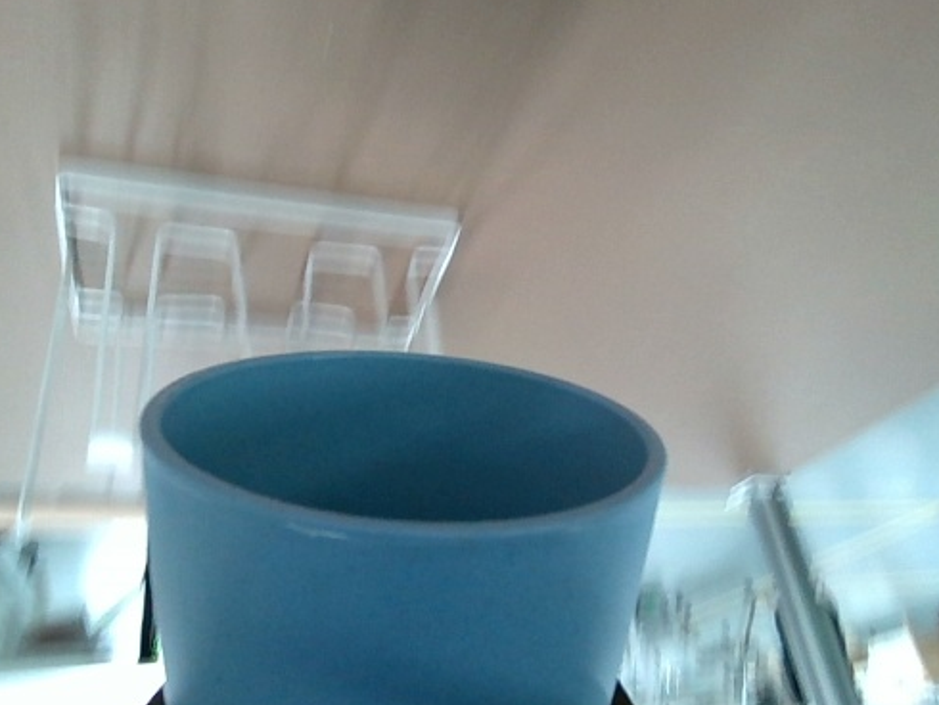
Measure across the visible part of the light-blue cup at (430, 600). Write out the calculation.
Actual span ≈ 6.8 cm
Edges: (154, 600), (635, 600)
Span in pixels = 635 - 154 = 481 px
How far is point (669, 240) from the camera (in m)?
0.506
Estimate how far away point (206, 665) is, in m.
0.098
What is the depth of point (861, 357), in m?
0.690
